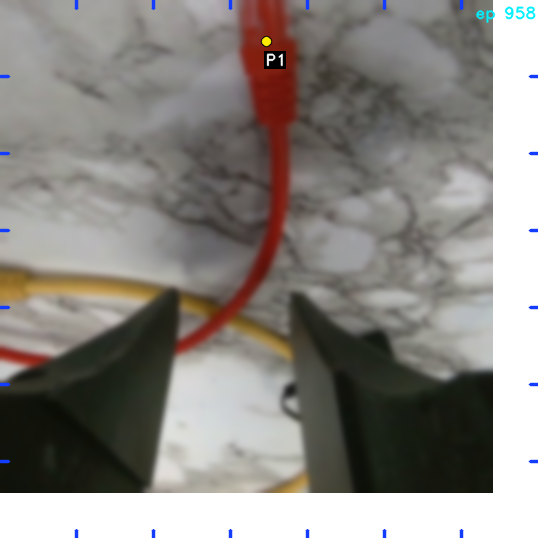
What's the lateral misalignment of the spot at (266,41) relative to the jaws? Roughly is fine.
Right by 10 mm
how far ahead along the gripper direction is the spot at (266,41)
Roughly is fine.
25 mm
